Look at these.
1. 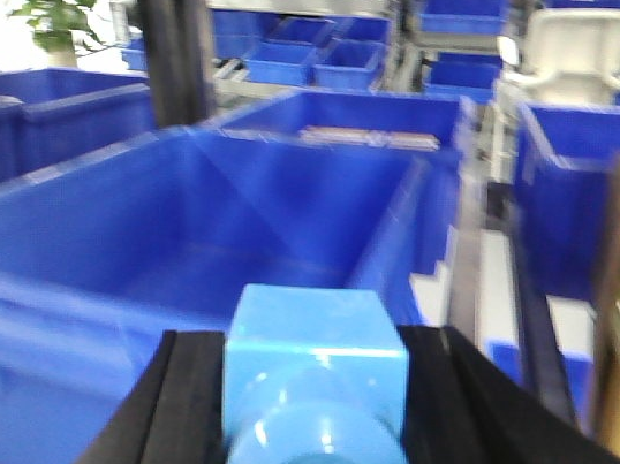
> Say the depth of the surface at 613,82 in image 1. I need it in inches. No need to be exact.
93 inches
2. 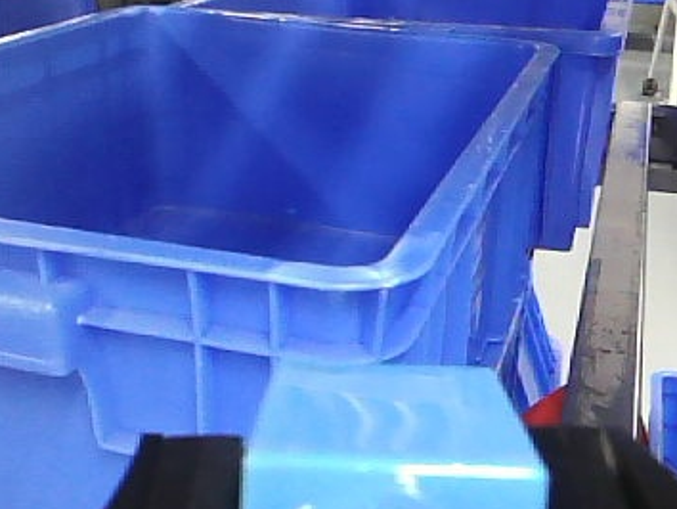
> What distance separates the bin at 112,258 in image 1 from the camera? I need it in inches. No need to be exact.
24 inches
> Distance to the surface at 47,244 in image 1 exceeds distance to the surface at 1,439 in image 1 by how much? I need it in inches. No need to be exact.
5 inches
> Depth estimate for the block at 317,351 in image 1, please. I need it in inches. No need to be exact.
4 inches
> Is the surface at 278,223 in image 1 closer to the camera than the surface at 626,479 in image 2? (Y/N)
N
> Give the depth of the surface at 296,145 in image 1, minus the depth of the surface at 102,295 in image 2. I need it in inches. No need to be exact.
15 inches
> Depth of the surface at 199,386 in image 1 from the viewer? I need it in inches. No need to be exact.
4 inches
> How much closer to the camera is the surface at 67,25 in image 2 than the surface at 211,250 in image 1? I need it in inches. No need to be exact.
5 inches
